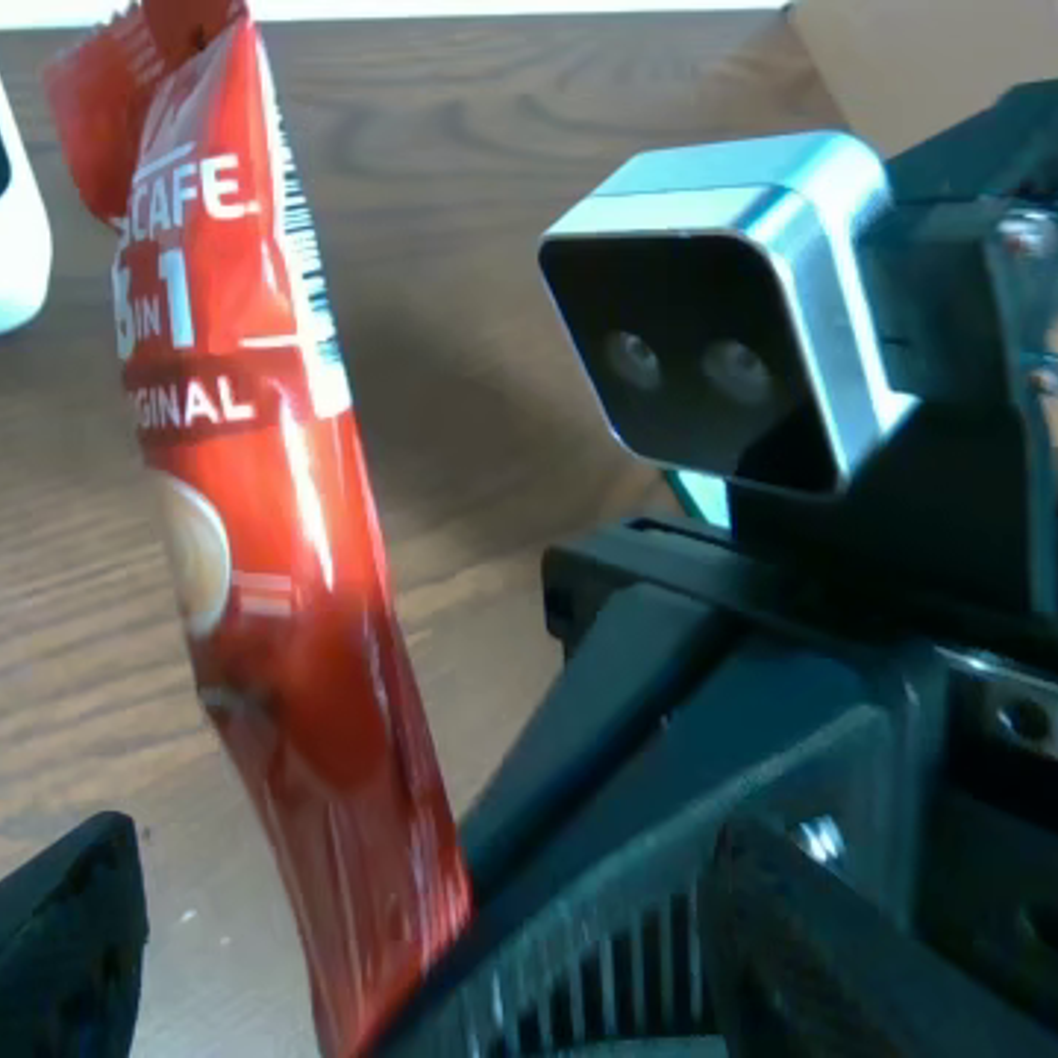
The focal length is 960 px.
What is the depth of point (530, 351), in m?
0.561
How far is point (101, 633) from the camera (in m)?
0.388
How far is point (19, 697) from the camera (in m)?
0.365
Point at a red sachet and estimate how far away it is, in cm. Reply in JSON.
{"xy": [177, 151], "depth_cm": 7.9}
